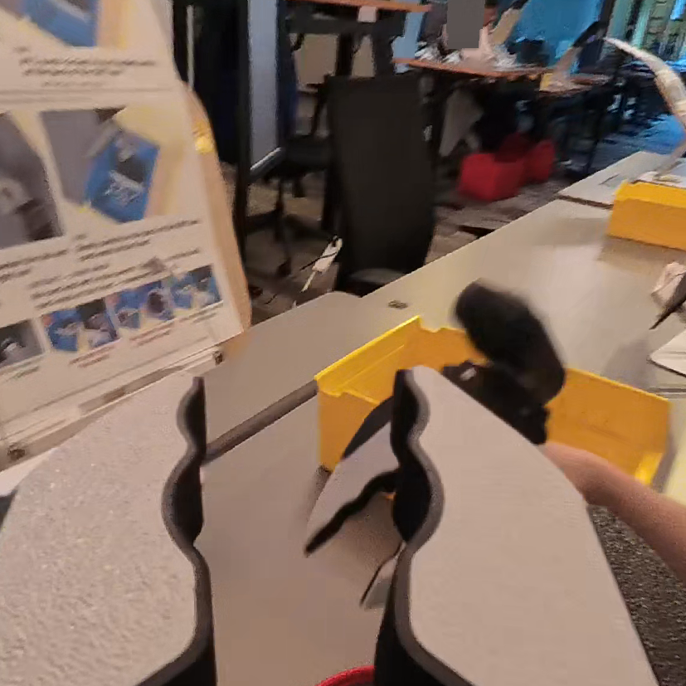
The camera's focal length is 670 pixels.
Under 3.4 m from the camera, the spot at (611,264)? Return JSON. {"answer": true}
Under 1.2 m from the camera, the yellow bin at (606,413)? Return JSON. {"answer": true}
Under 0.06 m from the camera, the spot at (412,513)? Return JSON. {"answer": false}
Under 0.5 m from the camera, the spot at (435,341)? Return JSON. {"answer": false}
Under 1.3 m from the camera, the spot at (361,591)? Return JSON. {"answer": true}
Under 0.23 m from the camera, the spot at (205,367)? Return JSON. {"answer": false}
